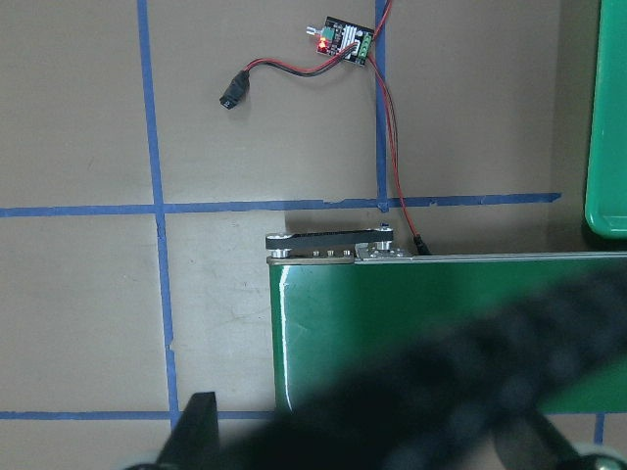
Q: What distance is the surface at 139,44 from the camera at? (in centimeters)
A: 46.6 centimeters.
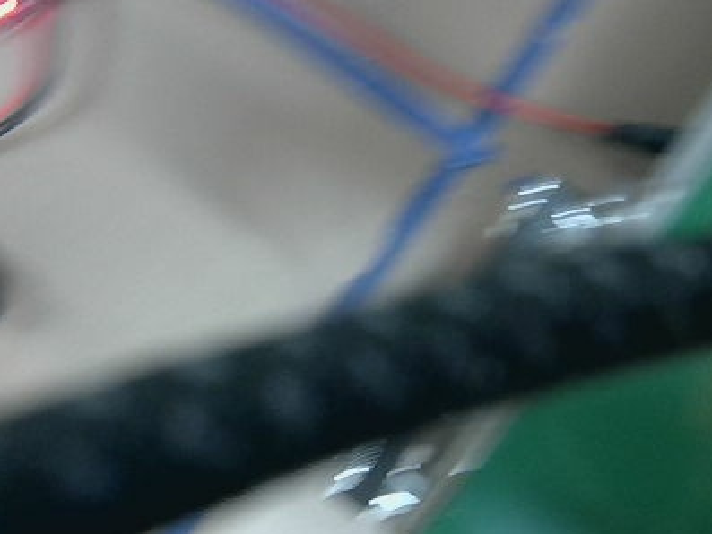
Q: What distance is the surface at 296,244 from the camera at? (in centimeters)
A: 31.6 centimeters.
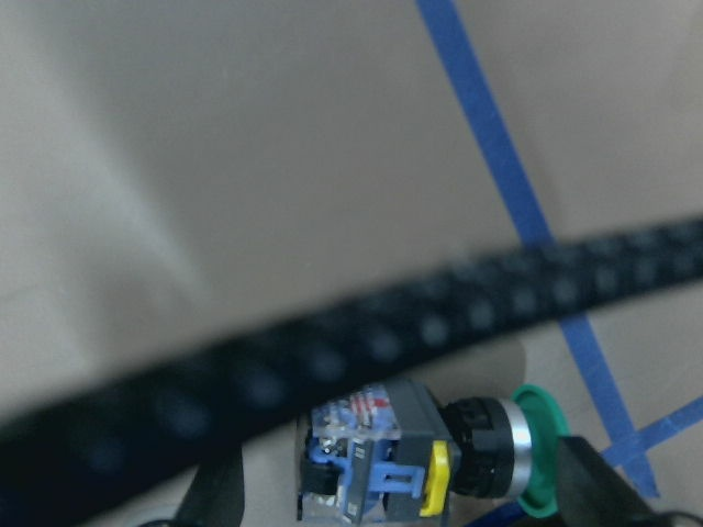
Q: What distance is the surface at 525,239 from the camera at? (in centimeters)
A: 16.5 centimeters.
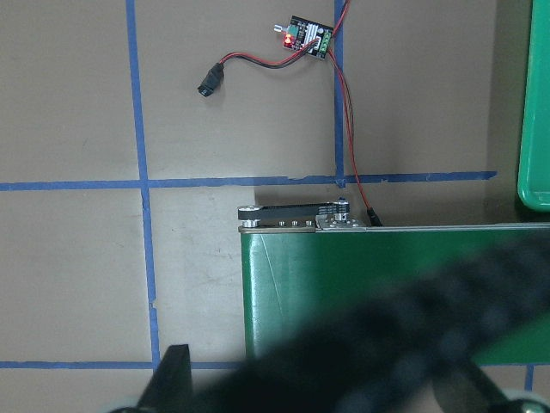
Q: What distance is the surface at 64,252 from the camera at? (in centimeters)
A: 50.8 centimeters.
